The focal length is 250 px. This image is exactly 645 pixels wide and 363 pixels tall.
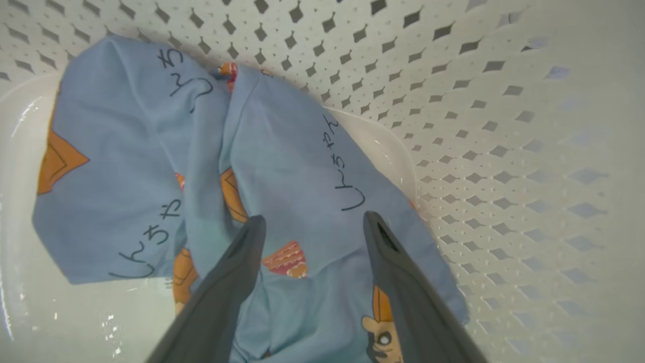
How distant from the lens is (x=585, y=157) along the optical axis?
0.07 metres

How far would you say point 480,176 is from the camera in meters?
0.11

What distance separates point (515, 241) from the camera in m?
0.10

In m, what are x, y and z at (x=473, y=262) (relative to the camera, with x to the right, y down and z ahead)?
(0.074, 0.041, 0.119)

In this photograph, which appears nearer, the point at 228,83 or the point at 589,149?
the point at 589,149

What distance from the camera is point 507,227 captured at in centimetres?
10.3

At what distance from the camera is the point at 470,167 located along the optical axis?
0.11 metres

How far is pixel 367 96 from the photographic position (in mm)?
110

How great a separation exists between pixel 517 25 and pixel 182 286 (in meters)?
0.15

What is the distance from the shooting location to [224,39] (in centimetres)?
8.6

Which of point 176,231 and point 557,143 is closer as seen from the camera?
point 557,143

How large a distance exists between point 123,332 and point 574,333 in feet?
0.65

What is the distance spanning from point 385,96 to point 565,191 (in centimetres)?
7.3

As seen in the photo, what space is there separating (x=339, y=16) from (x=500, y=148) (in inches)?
3.05

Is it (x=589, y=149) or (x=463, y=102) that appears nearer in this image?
(x=589, y=149)

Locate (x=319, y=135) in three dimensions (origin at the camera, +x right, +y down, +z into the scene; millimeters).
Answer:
(-1, -18, 108)

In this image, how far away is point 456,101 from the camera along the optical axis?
9.5 centimetres

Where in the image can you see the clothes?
[282, 151]
